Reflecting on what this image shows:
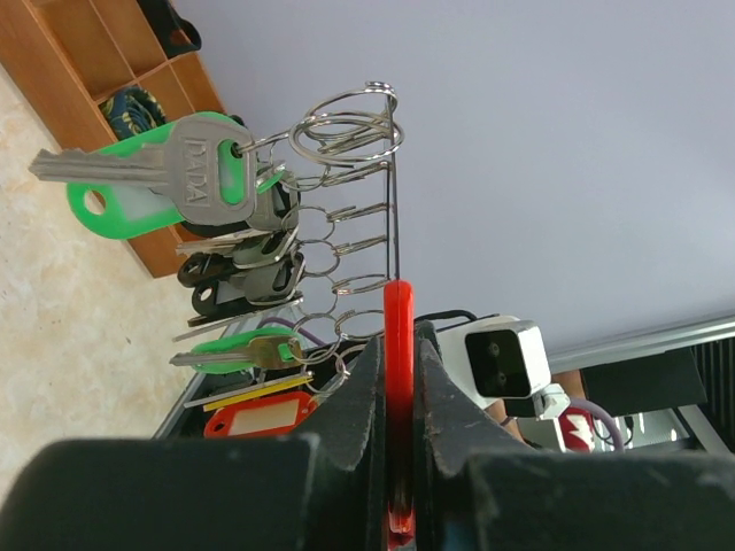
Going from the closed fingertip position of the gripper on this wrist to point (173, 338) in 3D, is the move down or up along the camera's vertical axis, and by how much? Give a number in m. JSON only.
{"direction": "down", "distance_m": 0.044}

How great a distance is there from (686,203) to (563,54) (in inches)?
11.54

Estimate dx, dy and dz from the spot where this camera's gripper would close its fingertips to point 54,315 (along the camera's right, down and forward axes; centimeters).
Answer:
(-25.8, 1.2, 25.9)

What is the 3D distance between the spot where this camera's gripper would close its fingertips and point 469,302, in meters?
0.682

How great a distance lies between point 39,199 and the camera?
42.1cm

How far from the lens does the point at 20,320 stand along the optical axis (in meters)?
0.378

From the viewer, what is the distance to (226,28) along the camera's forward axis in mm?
657

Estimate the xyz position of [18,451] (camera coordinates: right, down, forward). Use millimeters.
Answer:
(-238, 121, 353)

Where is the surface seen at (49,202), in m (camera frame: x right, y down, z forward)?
(-0.264, -0.061, 0.430)

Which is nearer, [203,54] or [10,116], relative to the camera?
[10,116]

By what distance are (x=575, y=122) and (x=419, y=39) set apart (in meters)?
0.241

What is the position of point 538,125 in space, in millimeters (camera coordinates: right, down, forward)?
(238, -208, 673)

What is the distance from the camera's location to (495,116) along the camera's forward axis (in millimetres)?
674

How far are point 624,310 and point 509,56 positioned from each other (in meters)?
0.449

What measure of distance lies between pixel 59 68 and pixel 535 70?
0.534 meters

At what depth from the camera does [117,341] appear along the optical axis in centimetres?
46.5

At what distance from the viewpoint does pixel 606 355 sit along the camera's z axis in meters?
0.818

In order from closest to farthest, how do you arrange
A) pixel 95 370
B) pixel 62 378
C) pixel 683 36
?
pixel 62 378 < pixel 95 370 < pixel 683 36

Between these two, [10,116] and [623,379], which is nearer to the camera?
[10,116]

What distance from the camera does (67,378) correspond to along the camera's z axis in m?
0.404

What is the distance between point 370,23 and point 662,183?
0.469 m

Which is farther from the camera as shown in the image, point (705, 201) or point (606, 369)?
point (606, 369)

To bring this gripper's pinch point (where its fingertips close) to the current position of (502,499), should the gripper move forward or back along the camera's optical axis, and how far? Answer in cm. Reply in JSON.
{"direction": "back", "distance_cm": 11.8}

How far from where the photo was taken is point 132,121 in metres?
0.470

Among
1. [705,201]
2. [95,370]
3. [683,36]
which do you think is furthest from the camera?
[705,201]

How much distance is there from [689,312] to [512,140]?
16.76 inches

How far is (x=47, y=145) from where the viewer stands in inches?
17.33
